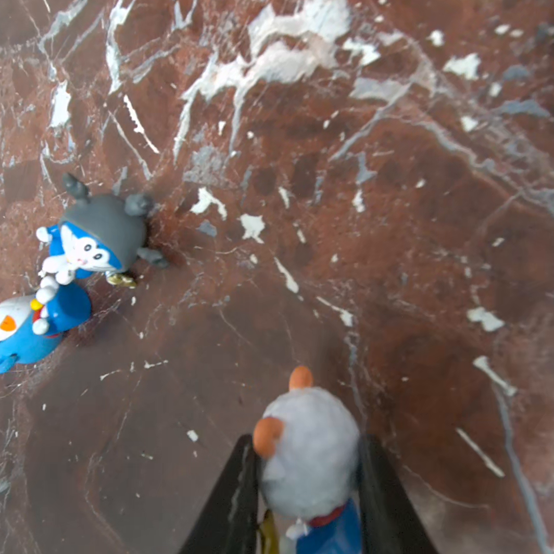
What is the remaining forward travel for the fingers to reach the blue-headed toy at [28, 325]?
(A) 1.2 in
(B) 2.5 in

(B)

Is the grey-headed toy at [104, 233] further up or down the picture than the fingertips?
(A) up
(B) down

(A)

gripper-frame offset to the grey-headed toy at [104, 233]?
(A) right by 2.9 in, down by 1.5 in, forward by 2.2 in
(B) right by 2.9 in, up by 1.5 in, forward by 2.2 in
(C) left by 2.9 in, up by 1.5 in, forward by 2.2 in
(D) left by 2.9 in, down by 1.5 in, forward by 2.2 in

(C)

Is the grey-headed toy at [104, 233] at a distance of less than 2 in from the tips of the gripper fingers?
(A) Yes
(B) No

(B)

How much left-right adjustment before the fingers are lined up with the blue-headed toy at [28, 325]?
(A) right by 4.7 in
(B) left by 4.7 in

(B)

